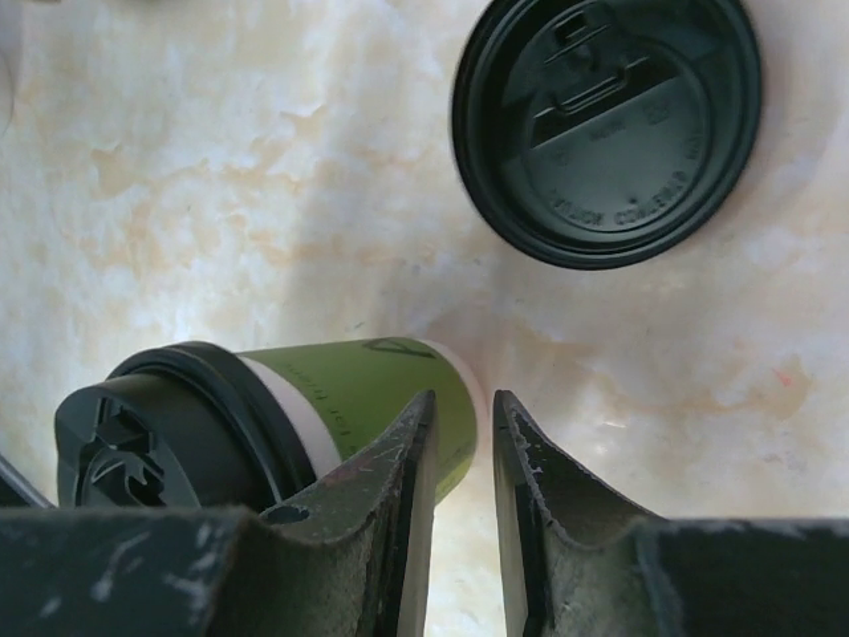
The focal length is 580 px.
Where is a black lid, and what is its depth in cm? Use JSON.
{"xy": [606, 92], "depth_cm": 17.6}
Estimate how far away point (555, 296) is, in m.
0.207
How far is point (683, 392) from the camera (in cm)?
19.0
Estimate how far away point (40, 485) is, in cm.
40.4
